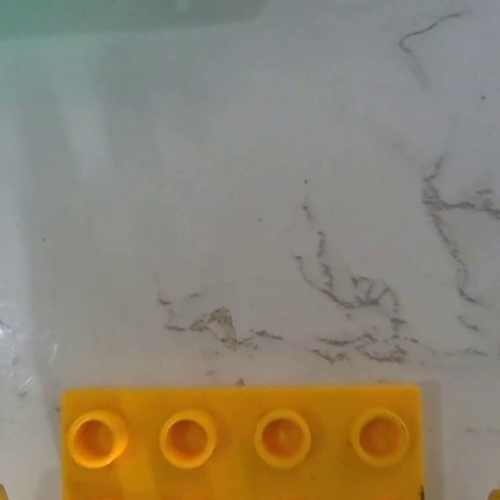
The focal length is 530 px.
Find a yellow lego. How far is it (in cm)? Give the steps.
Position in the image: (207, 477)
Endpoints: (63, 477), (423, 477)
Size in the image = 423 − 63 = 360 px
Real size ≈ 6.2 cm
Distance from the camera = focal length × real size ÷ size in the image = 530 × 6.2 ÷ 360 = 9.1 cm
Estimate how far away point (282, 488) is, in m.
0.09
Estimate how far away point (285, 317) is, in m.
0.10
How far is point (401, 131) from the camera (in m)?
0.10
